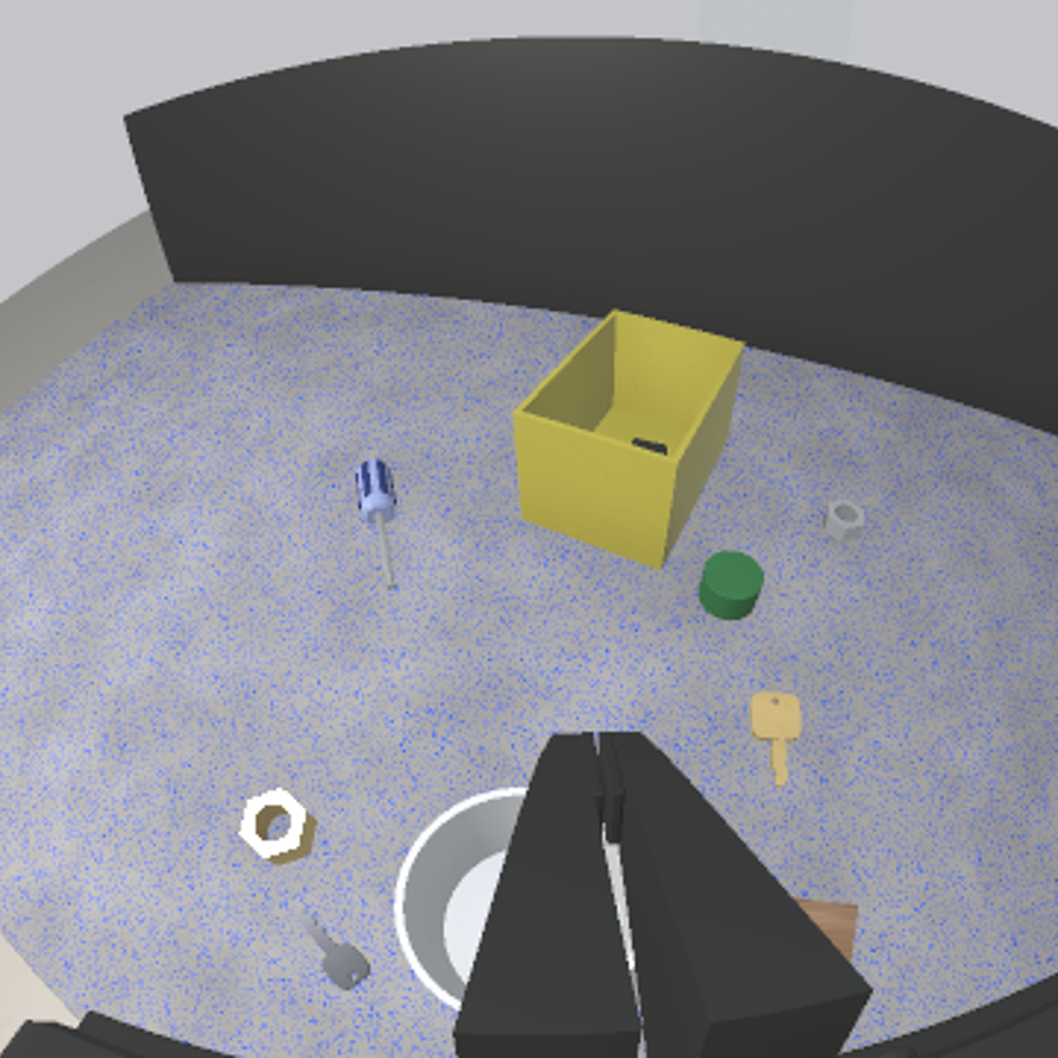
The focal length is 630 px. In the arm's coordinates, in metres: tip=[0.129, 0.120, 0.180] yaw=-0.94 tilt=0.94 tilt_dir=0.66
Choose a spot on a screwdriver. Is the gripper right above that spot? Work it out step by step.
Screwdriver: pixel (377, 506)
Spot straight below the gripper: (578, 910)
Error right in the picture ≈ -0.121 m
Error up in the picture ≈ 0.242 m
Picture right, in the arm's axes = (cos(yaw), sin(yaw)) = (cos(-0.94), sin(-0.94)) = (0.590, -0.808)
Picture up, in the arm's axes = (-sin(yaw), cos(yaw)) = (0.808, 0.590)
Move = error right × picture right + error up × picture up = -0.121 × (0.590, -0.808) + 0.242 × (0.808, 0.590) = (0.124, 0.241) m
New position = tip + move = (0.129, 0.120) + (0.124, 0.241) = (0.253, 0.361) m
Distance to move = √(0.124² + 0.241²) = 0.271 m
Lined up (within 0.02 m)? 0.271 ≥ 0.02, so no
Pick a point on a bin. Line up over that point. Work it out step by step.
Bin: pixel (627, 401)
Spot straight below the gripper: (578, 910)
Error right in the picture ≈ 0.054 m
Error up in the picture ≈ 0.358 m
Picture right, in the arm's axes = (cos(yaw), sin(yaw)) = (cos(-0.94), sin(-0.94)) = (0.590, -0.808)
Picture up, in the arm's axes = (-sin(yaw), cos(yaw)) = (0.808, 0.590)
Move = error right × picture right + error up × picture up = 0.054 × (0.590, -0.808) + 0.358 × (0.808, 0.590) = (0.321, 0.168) m
New position = tip + move = (0.129, 0.120) + (0.321, 0.168) = (0.450, 0.288) m
Distance to move = √(0.321² + 0.168²) = 0.362 m
Already lined up (within 0.02 m)? 0.362 ≥ 0.02, so no
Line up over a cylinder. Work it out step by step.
Cylinder: pixel (730, 586)
Spot straight below the gripper: (578, 910)
Error right in the picture ≈ 0.091 m
Error up in the picture ≈ 0.167 m
Picture right, in the arm's axes = (cos(yaw), sin(yaw)) = (cos(-0.94), sin(-0.94)) = (0.590, -0.808)
Picture up, in the arm's axes = (-sin(yaw), cos(yaw)) = (0.808, 0.590)
Move = error right × picture right + error up × picture up = 0.091 × (0.590, -0.808) + 0.167 × (0.808, 0.590) = (0.189, 0.025) m
New position = tip + move = (0.129, 0.120) + (0.189, 0.025) = (0.318, 0.145) m
Distance to move = √(0.189² + 0.025²) = 0.191 m
Already lined up (within 0.02 m)? 0.191 ≥ 0.02, so no
